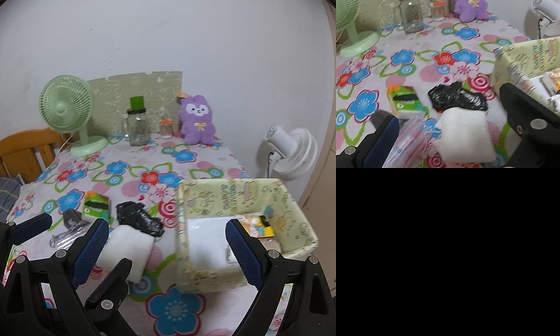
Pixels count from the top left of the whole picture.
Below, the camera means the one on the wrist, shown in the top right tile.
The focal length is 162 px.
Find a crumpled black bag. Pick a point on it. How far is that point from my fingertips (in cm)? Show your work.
Where the fingertips would meet: pixel (460, 114), depth ≈ 13.1 cm
Crumpled black bag: pixel (459, 99), depth ≈ 26.9 cm
Ahead = object depth - fingertip depth = 26.9 - 13.1 = 13.8 cm
Right of the fingertips ≈ -0.2 cm
Down from the fingertips ≈ 1.0 cm
Straight-line distance = √(ahead² + right² + down²) = √(13.8² + (-0.2)² + 1.0²) = 13.8 cm
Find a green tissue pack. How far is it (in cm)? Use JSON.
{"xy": [404, 99], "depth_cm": 26.3}
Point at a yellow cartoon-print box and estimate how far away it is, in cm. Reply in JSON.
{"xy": [537, 51], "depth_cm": 27.9}
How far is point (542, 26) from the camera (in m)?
0.735
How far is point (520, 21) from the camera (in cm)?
86.5
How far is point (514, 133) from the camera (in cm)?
24.0
